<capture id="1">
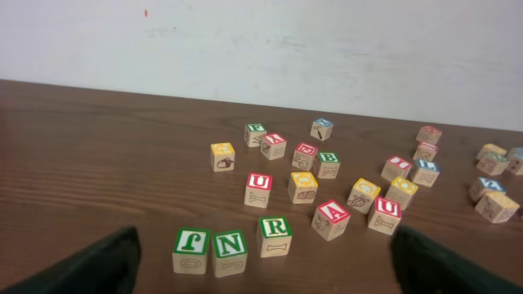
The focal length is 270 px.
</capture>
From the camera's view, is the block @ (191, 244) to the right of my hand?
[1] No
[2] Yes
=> 1
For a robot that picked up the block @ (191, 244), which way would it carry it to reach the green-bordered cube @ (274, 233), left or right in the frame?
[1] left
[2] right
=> 2
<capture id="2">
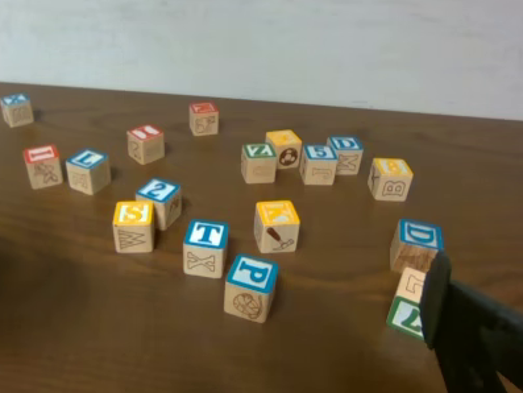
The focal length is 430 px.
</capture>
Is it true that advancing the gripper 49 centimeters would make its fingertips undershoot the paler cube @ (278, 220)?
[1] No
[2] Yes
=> 1
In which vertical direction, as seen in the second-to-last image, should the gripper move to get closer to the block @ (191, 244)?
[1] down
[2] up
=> 1
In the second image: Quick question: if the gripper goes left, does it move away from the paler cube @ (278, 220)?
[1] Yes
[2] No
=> 1
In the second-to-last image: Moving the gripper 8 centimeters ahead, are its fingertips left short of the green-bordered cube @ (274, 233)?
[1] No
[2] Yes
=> 2
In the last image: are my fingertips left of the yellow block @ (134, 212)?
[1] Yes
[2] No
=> 2
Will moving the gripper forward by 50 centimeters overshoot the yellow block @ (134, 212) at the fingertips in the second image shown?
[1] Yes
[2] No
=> 1
